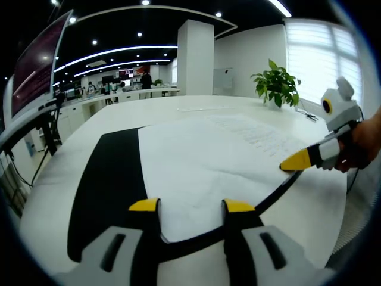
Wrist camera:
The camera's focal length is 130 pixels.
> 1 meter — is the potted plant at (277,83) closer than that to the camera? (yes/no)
Yes
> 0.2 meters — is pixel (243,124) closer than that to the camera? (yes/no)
No
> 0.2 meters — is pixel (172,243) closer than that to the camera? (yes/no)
Yes
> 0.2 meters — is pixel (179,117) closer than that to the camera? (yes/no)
No
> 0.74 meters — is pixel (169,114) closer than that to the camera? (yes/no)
Yes
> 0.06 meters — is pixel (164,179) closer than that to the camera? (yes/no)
No
